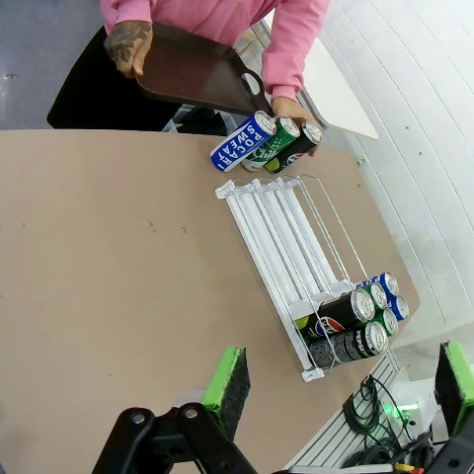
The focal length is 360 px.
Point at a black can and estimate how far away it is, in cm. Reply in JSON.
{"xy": [340, 315], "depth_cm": 56.0}
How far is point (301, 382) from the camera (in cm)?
59.2
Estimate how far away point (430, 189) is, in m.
1.957
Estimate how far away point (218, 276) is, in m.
0.556
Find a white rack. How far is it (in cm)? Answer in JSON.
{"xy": [300, 276], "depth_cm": 70.1}
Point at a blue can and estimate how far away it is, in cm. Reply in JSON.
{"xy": [258, 127], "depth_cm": 59.9}
